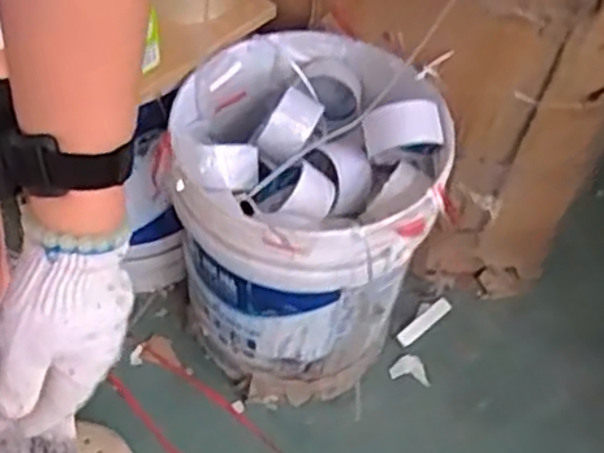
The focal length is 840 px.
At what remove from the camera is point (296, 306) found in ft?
3.037

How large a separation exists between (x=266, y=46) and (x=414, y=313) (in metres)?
0.462

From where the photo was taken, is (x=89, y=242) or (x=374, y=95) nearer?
(x=89, y=242)

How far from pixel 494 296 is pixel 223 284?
0.502 m

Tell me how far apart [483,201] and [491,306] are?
25.0 cm

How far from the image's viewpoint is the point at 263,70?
1021 mm

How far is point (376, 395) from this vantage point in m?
1.132

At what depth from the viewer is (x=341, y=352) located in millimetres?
1050

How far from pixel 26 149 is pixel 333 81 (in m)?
0.603

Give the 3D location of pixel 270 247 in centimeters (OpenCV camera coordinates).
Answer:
(-3.2, 2.1, 83.0)

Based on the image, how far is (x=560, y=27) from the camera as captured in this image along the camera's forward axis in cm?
86.0

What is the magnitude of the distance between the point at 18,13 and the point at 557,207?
35.13 inches

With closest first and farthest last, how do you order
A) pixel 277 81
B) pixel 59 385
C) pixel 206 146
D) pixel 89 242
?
pixel 89 242 → pixel 59 385 → pixel 206 146 → pixel 277 81

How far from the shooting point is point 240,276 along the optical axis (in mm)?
911

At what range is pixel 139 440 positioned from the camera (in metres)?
1.083

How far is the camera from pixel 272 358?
1044mm

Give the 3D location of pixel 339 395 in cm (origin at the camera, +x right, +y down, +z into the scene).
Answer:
(5.0, 22.6, 113.0)

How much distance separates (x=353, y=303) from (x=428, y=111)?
0.230m

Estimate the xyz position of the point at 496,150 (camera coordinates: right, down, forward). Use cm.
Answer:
(23.4, -9.2, 102.5)

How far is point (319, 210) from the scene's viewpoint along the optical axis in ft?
2.892

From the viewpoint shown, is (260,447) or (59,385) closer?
(59,385)

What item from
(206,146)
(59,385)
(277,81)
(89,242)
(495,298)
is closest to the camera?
(89,242)
